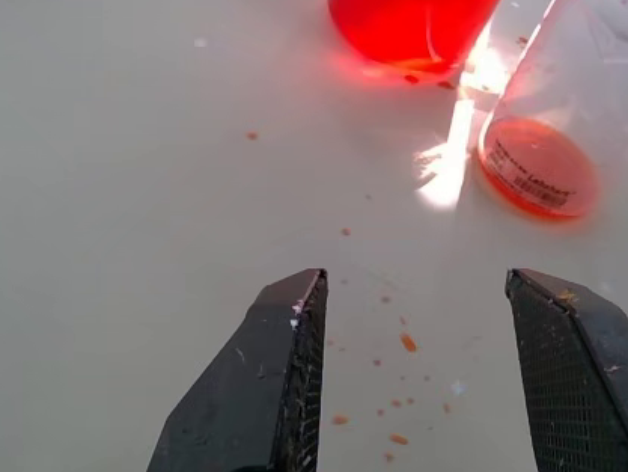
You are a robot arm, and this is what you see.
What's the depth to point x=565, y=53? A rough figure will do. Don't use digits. Twenty-three centimetres
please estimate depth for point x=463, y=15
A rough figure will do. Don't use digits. Twenty-eight centimetres
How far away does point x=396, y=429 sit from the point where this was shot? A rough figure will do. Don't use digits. Eighteen centimetres
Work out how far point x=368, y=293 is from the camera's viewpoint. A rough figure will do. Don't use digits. Twenty-two centimetres
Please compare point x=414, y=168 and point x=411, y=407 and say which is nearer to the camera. Point x=411, y=407
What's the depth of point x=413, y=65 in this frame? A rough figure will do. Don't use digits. Thirty centimetres
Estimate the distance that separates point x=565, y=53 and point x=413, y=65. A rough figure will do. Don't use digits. Nine centimetres
